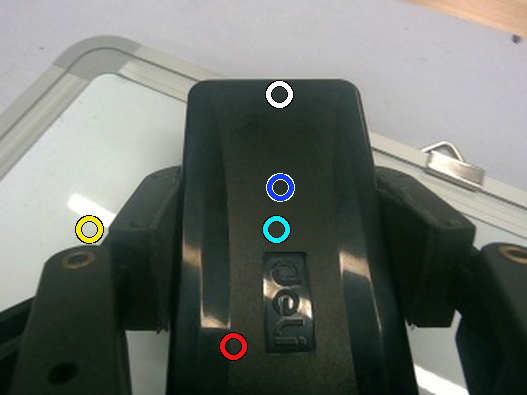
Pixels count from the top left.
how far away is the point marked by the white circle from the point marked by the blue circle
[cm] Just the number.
3
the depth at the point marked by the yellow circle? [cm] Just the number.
11
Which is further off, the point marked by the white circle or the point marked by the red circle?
point marked by the white circle
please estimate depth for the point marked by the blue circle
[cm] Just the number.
8
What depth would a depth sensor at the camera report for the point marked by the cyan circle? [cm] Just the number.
8
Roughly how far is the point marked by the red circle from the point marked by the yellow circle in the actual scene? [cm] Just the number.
7
